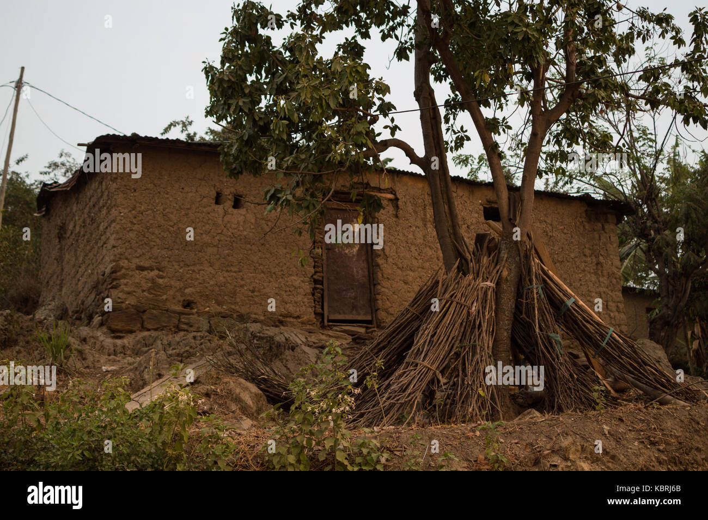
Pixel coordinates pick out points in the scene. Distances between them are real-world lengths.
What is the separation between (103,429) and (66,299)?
5.61 m

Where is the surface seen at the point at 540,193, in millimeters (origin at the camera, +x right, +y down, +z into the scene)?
(2602, -931, 9344)

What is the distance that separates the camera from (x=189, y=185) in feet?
25.7

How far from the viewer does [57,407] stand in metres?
3.97

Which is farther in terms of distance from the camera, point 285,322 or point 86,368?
point 285,322

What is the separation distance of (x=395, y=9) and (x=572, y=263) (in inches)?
179

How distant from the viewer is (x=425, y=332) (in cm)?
555

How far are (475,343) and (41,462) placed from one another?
3272 mm

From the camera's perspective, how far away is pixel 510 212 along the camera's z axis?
246 inches

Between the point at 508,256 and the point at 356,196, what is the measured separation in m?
2.91

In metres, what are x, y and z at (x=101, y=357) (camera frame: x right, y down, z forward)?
(-2.53, 0.97, 6.71)

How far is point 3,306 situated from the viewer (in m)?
10.0

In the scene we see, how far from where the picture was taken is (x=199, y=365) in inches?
235

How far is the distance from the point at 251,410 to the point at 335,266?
3379 millimetres

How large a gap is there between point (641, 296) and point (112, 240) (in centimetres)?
1098

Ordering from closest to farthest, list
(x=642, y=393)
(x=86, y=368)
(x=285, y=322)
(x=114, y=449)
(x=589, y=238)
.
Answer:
(x=114, y=449) < (x=642, y=393) < (x=86, y=368) < (x=285, y=322) < (x=589, y=238)

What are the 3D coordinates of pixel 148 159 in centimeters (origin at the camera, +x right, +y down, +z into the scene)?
(-236, -115, 771)

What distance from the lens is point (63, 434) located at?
12.2 feet

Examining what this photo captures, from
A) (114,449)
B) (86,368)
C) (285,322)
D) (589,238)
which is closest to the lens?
(114,449)

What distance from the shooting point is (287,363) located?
6629 mm

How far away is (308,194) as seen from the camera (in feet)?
19.6

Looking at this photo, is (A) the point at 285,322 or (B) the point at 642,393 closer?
(B) the point at 642,393

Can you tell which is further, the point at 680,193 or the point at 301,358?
the point at 680,193
